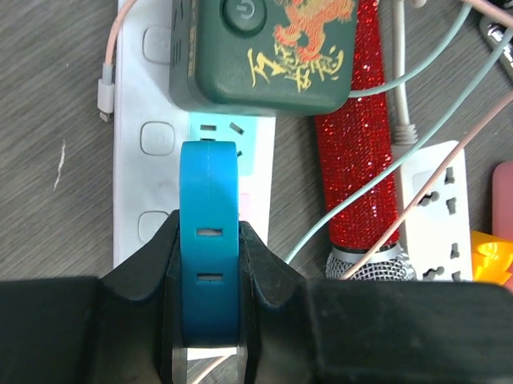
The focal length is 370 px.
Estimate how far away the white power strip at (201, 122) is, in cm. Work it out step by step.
Actual span ≈ 7.8 cm
Opposite edges: (114, 121), (274, 123)
Apparent span = √((274 - 114)² + (123 - 121)²) = 160 px
Distance from the camera = focal length × actual span / apparent span = 370 × 7.8 / 160 = 18.0 cm
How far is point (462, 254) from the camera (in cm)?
23.3
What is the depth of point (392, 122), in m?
0.241
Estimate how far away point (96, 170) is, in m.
0.192
